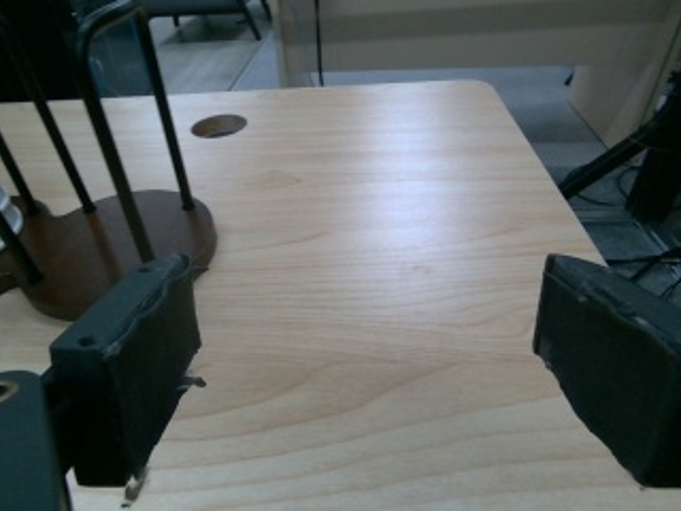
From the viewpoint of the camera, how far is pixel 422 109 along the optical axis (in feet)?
1.351

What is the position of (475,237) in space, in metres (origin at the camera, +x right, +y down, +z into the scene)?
(0.077, -0.010, 0.267)

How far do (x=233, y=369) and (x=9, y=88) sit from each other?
1.447 m

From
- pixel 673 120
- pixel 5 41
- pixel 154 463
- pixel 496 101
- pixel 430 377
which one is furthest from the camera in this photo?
pixel 673 120

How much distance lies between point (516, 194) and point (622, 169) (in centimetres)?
148.3

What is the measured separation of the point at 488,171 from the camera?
1.064ft

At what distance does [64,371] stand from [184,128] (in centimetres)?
38.1

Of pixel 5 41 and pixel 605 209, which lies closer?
pixel 5 41

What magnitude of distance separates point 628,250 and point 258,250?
126.4cm

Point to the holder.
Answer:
(124, 241)

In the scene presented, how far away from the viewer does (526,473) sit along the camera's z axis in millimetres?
162

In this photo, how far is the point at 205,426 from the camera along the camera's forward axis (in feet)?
0.594

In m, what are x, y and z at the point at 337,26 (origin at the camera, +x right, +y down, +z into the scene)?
(-0.011, -0.703, 1.415)

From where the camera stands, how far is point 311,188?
0.317 metres

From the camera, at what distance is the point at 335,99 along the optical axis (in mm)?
443

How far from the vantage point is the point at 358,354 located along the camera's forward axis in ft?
0.675

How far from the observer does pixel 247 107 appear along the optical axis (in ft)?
1.434
